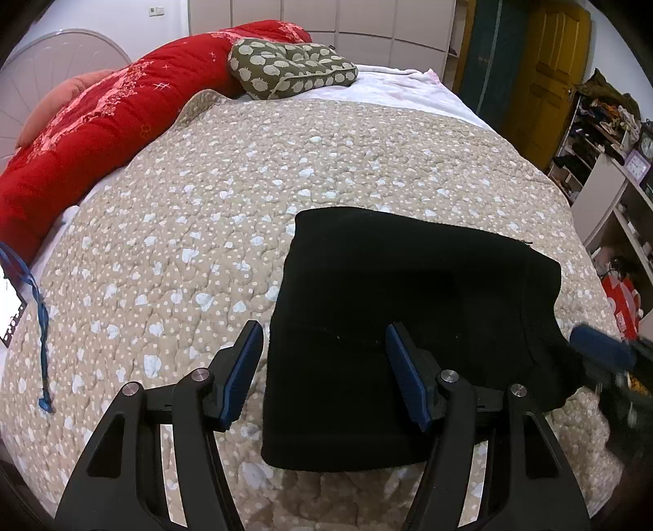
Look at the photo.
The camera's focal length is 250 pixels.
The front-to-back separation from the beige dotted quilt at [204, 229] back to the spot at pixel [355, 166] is 0.080 m.
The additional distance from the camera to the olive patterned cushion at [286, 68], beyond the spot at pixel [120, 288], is 0.288 m.
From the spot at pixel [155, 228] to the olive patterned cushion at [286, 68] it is 0.509 m.
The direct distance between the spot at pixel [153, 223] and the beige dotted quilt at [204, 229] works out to 0.070 m.
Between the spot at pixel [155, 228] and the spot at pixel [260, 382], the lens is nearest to the spot at pixel [260, 382].
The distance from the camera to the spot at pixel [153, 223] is 0.222 m.
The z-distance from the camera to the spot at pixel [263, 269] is 0.191 m.
